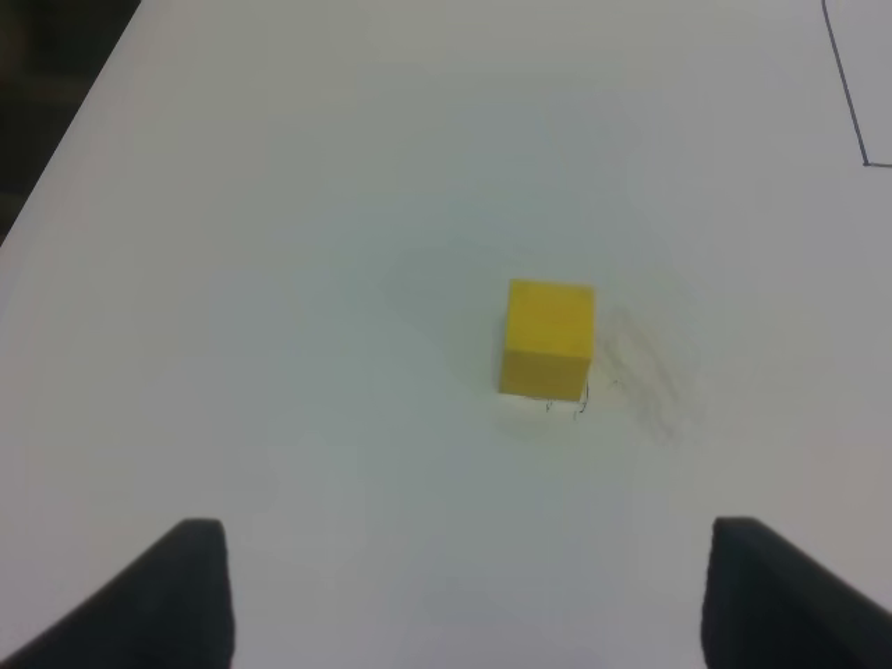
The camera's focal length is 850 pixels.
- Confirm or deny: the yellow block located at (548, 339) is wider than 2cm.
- yes
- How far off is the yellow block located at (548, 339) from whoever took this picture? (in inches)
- It's about 15in away.
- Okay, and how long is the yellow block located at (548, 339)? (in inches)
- 2in.
